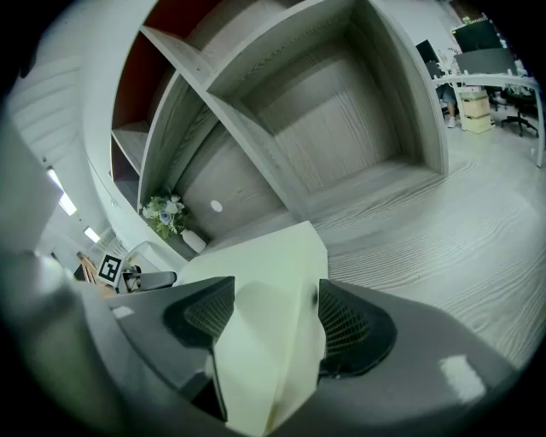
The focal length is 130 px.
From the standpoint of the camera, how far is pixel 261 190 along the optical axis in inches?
13.97

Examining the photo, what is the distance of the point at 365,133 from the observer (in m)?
0.205

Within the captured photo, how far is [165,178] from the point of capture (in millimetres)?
390

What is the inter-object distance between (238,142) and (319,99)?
0.609 ft

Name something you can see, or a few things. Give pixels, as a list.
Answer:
- slab (274, 290)

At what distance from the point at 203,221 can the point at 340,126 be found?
57.6cm

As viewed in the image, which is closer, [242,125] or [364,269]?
[364,269]

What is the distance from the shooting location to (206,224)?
52.3 cm

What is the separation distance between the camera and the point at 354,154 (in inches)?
9.37

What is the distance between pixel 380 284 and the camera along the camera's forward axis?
9.7cm

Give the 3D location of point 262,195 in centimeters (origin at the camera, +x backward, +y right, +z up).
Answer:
(-36.4, -3.9, 5.8)

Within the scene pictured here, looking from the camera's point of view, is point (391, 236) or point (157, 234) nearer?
point (391, 236)

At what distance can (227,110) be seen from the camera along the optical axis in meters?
0.147

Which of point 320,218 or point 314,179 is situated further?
point 314,179

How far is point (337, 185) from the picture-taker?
26.7 cm

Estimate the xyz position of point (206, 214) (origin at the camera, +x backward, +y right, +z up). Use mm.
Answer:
(-484, -279, 6)

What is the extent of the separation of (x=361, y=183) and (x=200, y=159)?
0.417 metres

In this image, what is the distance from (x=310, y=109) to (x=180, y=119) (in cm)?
27.9
